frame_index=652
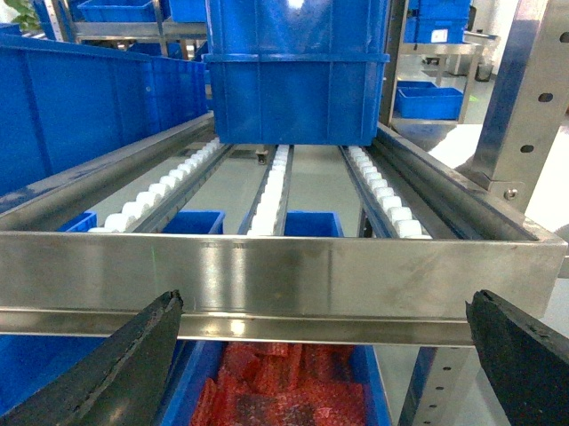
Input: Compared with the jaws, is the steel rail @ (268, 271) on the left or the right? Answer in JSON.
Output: {"value": "left"}
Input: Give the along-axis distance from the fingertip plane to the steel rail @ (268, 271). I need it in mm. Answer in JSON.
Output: {"value_mm": 135}
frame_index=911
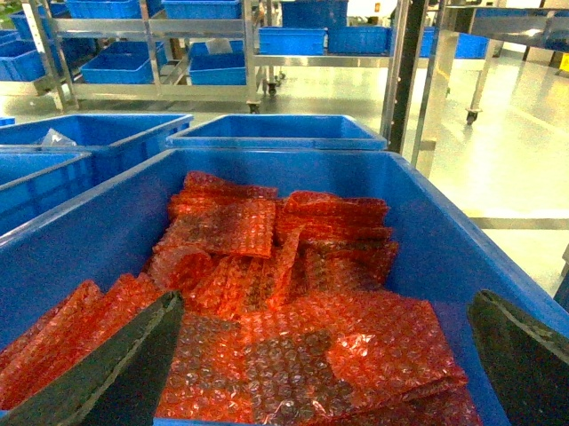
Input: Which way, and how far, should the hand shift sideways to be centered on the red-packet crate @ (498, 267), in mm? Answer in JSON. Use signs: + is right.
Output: {"right_mm": 116}
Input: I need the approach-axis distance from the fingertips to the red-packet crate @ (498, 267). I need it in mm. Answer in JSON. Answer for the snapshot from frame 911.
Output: {"value_mm": 98}
